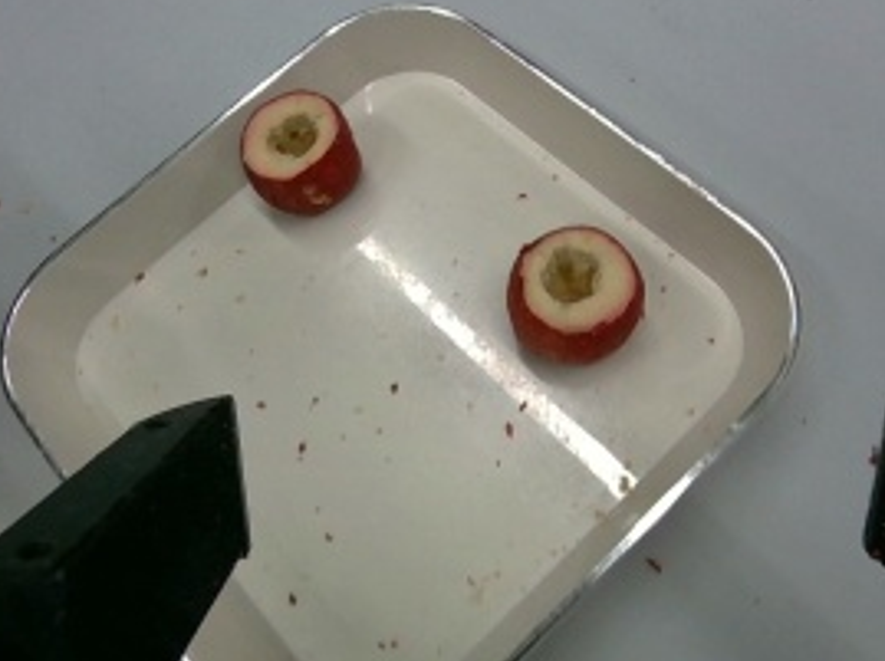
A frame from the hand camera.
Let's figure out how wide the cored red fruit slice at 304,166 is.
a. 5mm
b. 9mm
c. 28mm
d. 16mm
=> c.
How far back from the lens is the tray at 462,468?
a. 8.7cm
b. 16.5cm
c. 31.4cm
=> b.
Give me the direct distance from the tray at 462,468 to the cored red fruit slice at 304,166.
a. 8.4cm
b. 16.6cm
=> a.
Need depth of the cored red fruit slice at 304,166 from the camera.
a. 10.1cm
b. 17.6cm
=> b.
